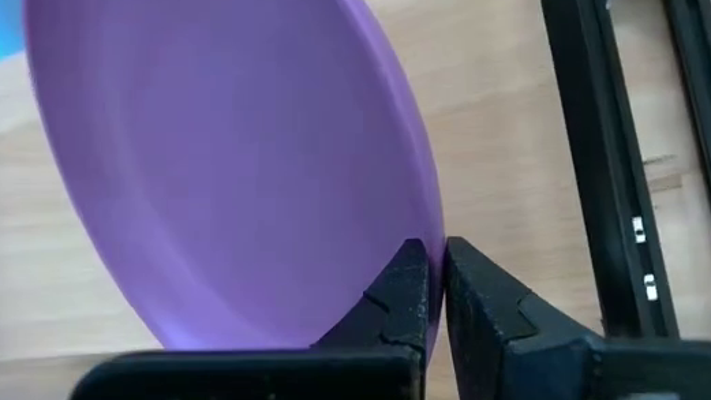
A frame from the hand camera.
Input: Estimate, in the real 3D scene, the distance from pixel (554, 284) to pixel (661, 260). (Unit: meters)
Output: approx 0.152 m
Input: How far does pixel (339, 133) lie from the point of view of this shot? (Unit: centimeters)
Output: Its depth is about 13.1 cm.
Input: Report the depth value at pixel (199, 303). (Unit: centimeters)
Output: 20.0 cm, roughly.
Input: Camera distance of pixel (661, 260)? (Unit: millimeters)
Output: 267 mm from the camera.
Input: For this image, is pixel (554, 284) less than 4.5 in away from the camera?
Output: No.
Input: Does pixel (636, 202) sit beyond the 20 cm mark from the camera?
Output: Yes.
